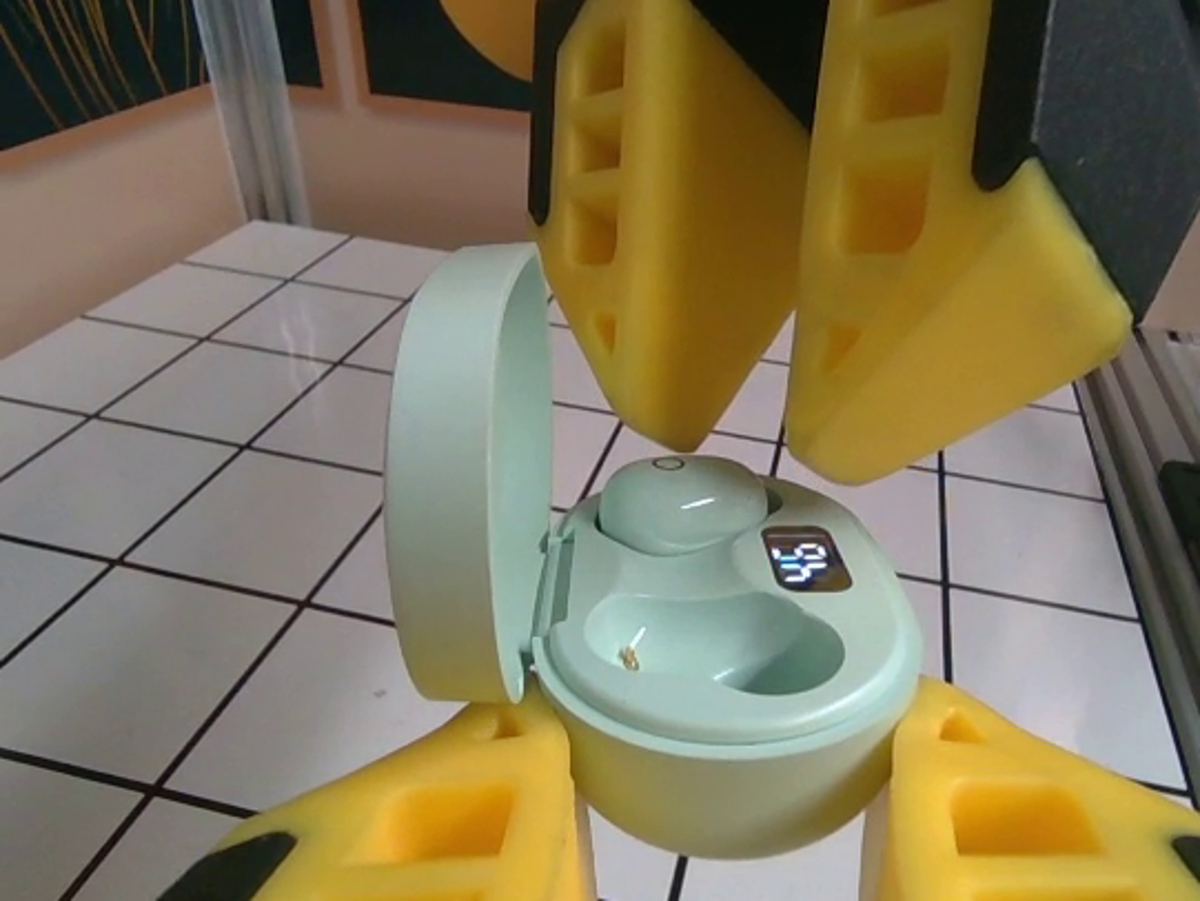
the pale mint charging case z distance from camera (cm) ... 7.7
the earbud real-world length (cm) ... 2.1
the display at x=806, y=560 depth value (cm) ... 9.9
